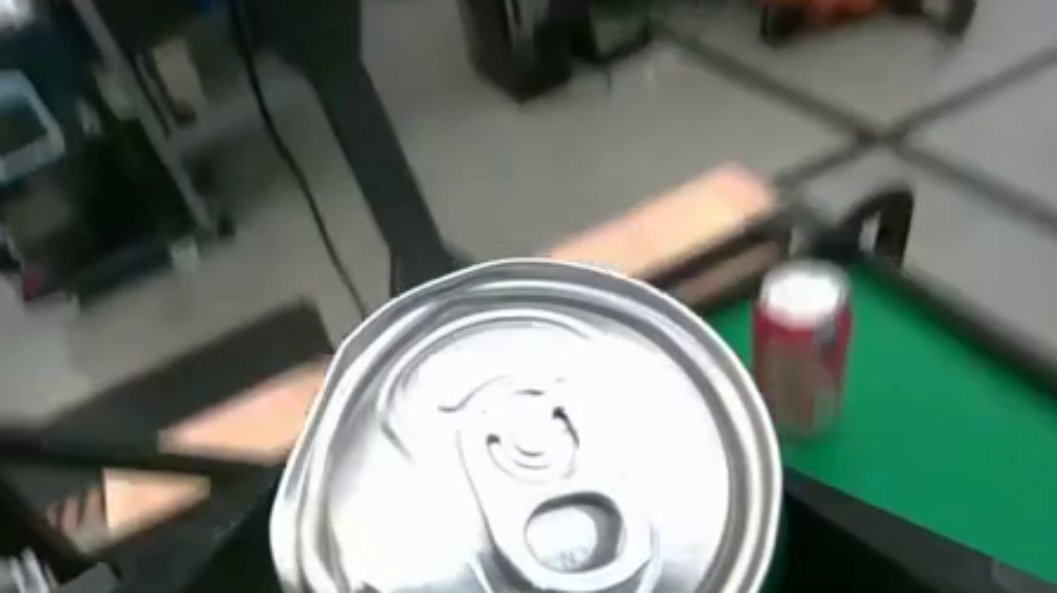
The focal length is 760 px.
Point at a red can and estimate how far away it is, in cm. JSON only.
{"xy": [802, 315], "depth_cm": 50.6}
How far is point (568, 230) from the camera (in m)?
2.227
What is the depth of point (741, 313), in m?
0.686
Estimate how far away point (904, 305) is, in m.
0.644
